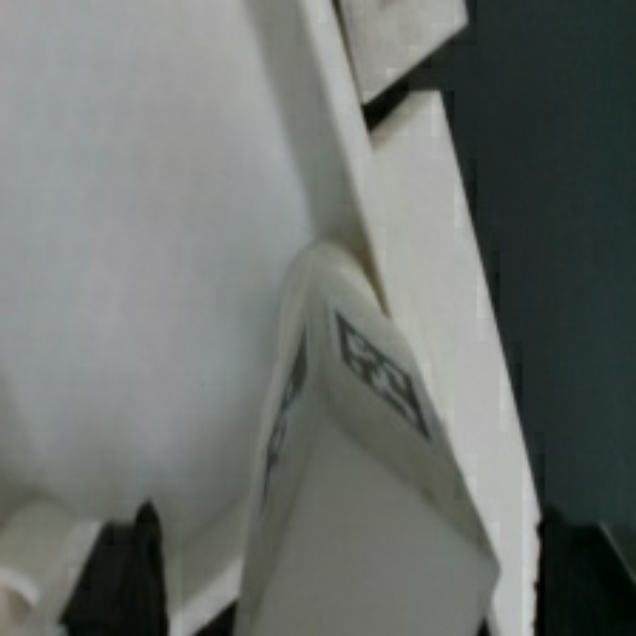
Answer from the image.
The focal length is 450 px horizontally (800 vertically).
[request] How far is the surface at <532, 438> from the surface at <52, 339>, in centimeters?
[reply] 17.2 cm
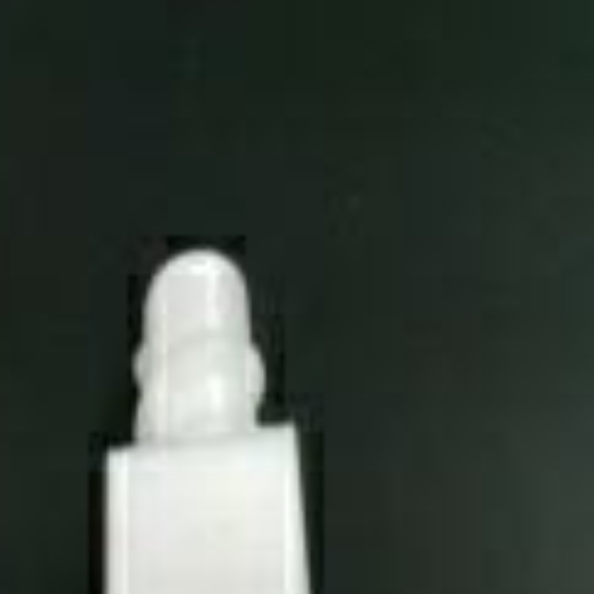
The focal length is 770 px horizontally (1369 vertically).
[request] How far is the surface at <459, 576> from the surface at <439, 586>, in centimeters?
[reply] 0.4 cm
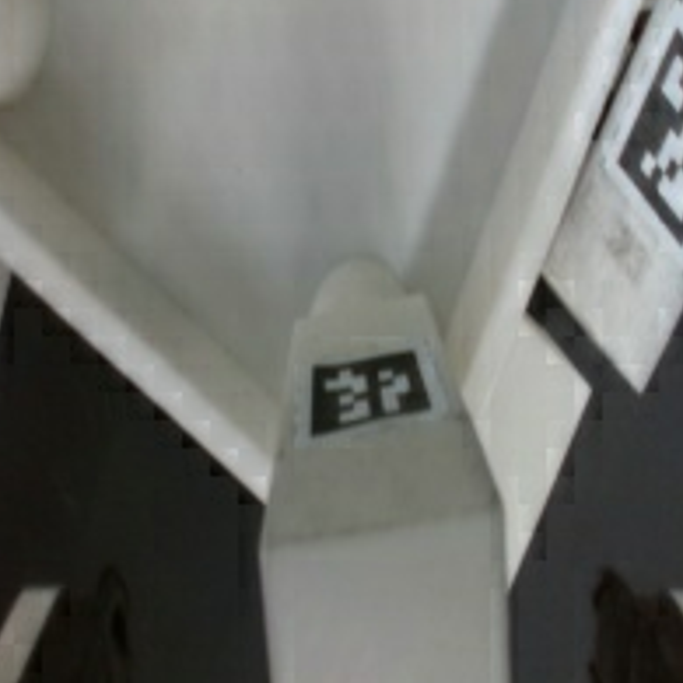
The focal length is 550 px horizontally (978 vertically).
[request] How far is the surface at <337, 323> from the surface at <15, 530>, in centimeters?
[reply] 11.5 cm
